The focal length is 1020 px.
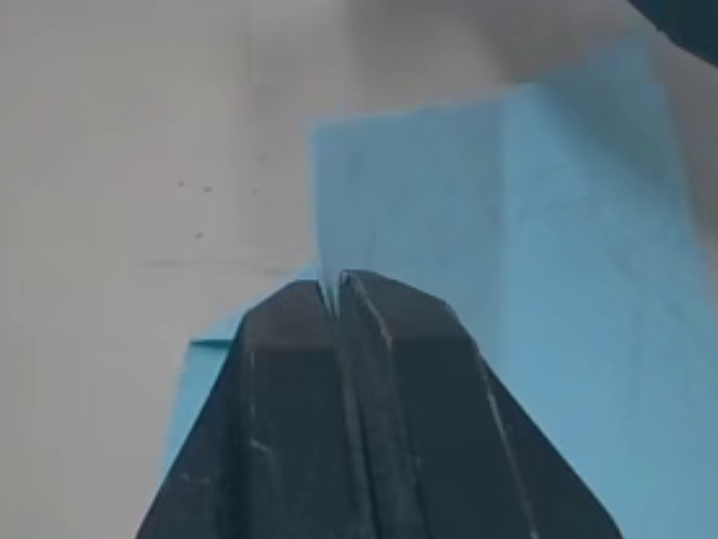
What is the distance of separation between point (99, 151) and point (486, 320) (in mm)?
71

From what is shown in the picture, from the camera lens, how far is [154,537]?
0.213 feet

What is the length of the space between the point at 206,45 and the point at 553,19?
0.065m

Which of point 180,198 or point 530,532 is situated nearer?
point 530,532

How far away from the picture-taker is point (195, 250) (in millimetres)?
154

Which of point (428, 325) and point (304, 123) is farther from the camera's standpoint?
point (304, 123)

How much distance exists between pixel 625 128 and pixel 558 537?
11.4cm

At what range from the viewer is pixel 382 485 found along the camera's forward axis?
0.068 metres

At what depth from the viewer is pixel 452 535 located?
65mm

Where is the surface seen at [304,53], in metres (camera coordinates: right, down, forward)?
(-0.010, -0.040, 0.185)

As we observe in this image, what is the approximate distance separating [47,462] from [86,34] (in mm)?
91

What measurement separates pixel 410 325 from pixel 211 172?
0.091 metres

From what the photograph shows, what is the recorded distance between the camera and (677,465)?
0.432 feet

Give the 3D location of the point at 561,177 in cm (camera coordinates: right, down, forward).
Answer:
(3.1, -1.4, 16.1)

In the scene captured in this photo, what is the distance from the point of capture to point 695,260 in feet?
0.502

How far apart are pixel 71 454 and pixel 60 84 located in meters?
0.077

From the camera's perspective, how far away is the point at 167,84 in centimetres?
17.9

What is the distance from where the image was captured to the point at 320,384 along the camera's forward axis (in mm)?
75

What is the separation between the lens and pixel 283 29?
18.9 cm

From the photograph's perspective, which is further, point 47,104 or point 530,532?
point 47,104

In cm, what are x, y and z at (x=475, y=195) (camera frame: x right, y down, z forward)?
(1.8, -1.1, 15.9)
